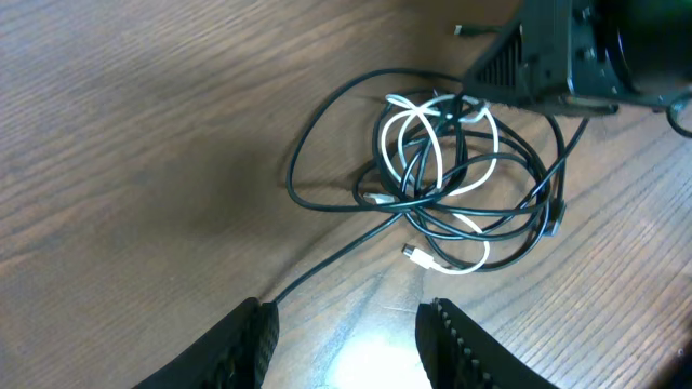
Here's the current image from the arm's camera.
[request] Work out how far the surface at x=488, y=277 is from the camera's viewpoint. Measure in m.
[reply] 0.285 metres.
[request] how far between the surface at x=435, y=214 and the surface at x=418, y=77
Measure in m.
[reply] 0.130 metres.
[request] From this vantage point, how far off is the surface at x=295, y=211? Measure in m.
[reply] 0.290 metres.
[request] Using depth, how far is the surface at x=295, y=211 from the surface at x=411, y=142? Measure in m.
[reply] 0.115 metres.
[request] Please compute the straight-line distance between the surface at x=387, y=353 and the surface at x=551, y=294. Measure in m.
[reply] 0.143 metres.
